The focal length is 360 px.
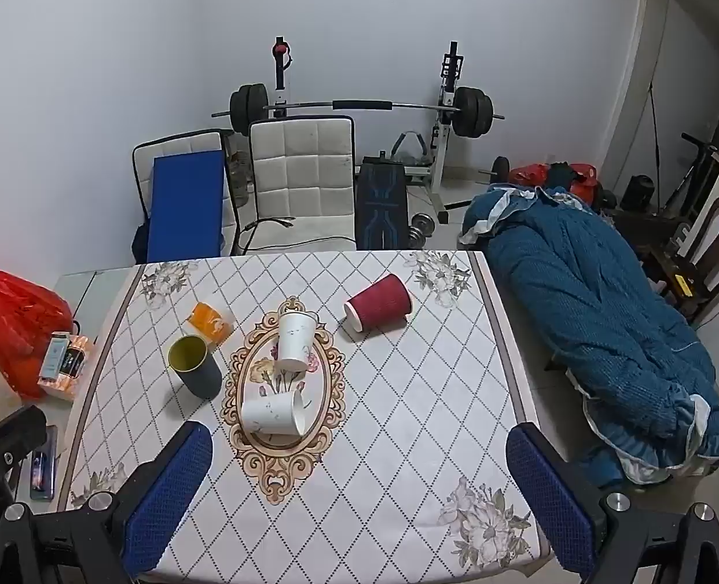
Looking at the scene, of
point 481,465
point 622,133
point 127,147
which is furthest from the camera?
point 622,133

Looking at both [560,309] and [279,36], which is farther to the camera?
[279,36]

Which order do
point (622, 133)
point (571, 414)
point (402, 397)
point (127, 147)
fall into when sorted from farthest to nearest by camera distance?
point (622, 133) > point (571, 414) > point (127, 147) > point (402, 397)

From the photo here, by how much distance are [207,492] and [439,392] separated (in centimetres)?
42.9

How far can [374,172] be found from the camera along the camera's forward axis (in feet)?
7.146

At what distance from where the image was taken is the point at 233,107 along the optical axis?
1.728m

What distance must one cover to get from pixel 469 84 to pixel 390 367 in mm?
2174

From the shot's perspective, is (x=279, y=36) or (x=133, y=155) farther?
(x=279, y=36)

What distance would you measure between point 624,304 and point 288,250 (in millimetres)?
1390

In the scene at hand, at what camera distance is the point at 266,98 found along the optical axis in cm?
185.6

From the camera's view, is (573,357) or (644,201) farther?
(644,201)

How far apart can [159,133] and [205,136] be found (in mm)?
410

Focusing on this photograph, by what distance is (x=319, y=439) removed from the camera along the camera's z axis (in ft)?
1.756

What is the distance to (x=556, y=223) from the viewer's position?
1.549 meters

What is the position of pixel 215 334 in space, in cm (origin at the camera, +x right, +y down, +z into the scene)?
(-27.1, 7.7, 62.8)

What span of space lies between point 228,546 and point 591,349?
4.034ft

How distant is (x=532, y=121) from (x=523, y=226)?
1.198 meters

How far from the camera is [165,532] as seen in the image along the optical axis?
7.1 centimetres

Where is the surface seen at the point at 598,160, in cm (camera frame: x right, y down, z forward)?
(202.7, -117.2, 241.0)

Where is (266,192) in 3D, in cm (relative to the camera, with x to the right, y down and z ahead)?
(-37.4, -40.8, 138.0)

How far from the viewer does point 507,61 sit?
1870mm

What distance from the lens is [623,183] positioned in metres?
2.500

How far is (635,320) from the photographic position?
1.132 m
